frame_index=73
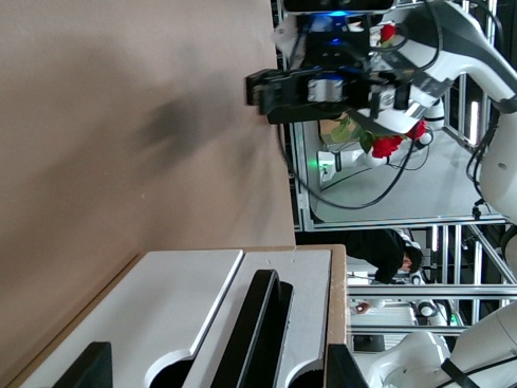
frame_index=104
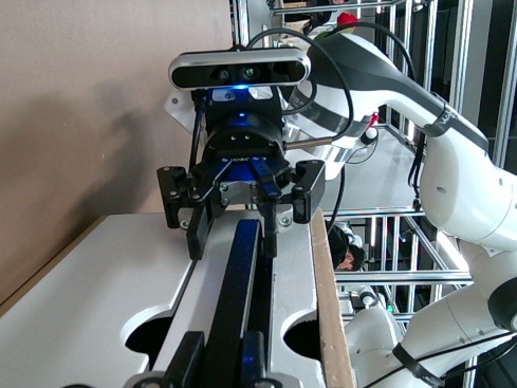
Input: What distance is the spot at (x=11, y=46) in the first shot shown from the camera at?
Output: From the lens, the spot at (x=11, y=46) in the first shot shown is about 275 millimeters away.
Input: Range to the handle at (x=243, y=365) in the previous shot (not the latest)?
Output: Along the camera's viewing axis, the handle at (x=243, y=365) in the previous shot (not the latest) is 201 millimeters out.
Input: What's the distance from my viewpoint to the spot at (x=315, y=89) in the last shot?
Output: The camera sees the spot at (x=315, y=89) in the last shot at a depth of 483 millimeters.
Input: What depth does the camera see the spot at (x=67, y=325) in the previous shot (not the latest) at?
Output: In camera coordinates, the spot at (x=67, y=325) in the previous shot (not the latest) has a depth of 315 millimeters.
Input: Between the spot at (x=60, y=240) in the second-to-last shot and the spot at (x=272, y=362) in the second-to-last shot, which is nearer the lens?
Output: Looking at the spot at (x=272, y=362) in the second-to-last shot and the spot at (x=60, y=240) in the second-to-last shot, what sits nearer the lens is the spot at (x=272, y=362) in the second-to-last shot.
